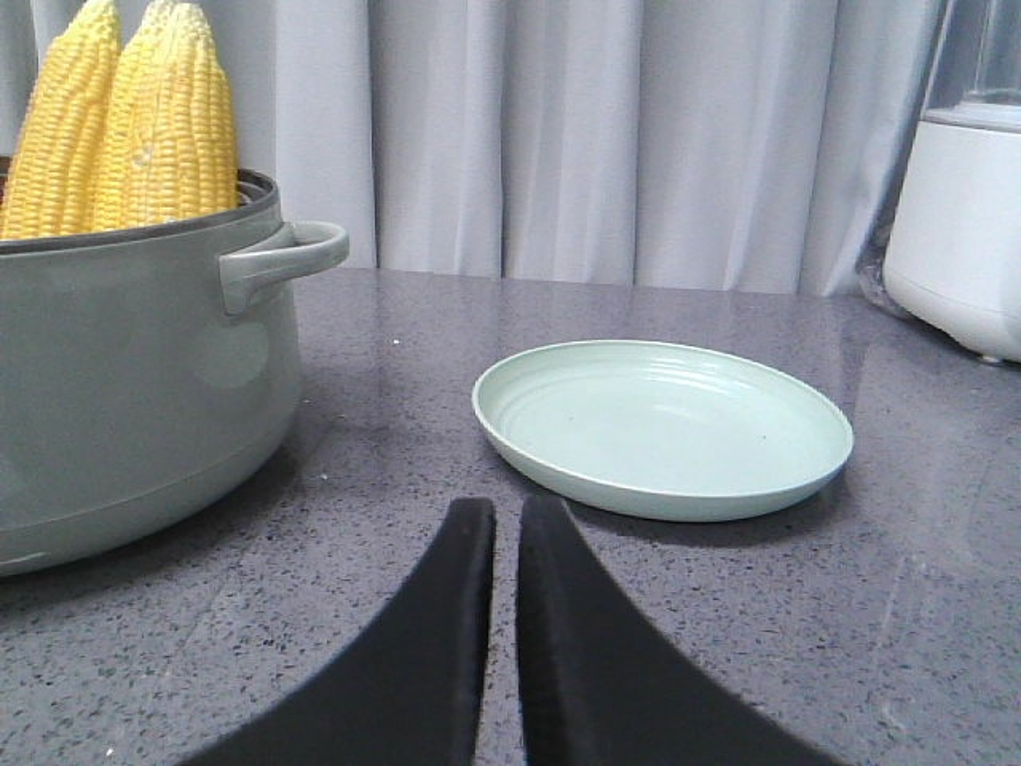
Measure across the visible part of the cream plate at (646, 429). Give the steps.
Real size ≈ 18.5 cm
Opposite edges: (474, 406), (847, 456)
Size in pixels = sqrt((847 - 474)^2 + (456 - 406)^2) = 376 px
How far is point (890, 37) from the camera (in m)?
0.674
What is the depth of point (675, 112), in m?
0.725
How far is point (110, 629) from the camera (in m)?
0.288
